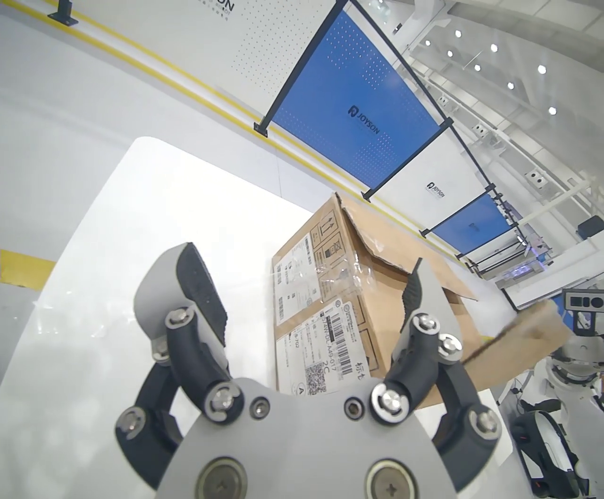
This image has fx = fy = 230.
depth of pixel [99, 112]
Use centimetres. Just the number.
105.1
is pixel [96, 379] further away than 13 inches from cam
no
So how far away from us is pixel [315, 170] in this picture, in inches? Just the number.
91.9
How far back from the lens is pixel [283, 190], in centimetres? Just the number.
175.8
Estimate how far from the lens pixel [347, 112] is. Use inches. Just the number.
79.3
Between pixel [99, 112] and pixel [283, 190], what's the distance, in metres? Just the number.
1.132
